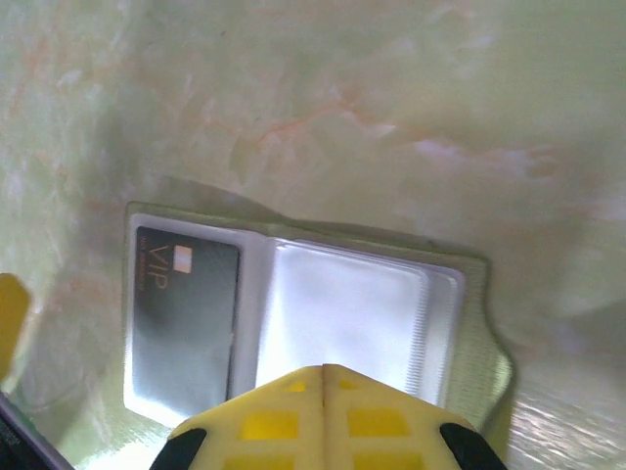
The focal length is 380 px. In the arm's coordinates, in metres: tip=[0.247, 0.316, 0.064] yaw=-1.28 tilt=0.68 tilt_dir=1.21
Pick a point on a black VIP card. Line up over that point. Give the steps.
Black VIP card: pixel (186, 274)
Going straight down, the gripper lands at: (397, 332)
Error right in the picture ≈ -0.084 m
Error up in the picture ≈ 0.018 m
Picture right, in the arm's axes = (cos(yaw), sin(yaw)) = (cos(-1.28), sin(-1.28)) = (0.287, -0.958)
Picture up, in the arm's axes = (-sin(yaw), cos(yaw)) = (0.958, 0.287)
Move = error right × picture right + error up × picture up = -0.084 × (0.287, -0.958) + 0.018 × (0.958, 0.287) = (-0.007, 0.086) m
New position = tip + move = (0.247, 0.316) + (-0.007, 0.086) = (0.240, 0.402) m
Distance to move = √((-0.007)² + 0.086²) = 0.086 m
Lined up already (within 0.02 m)? 0.086 ≥ 0.02, so no
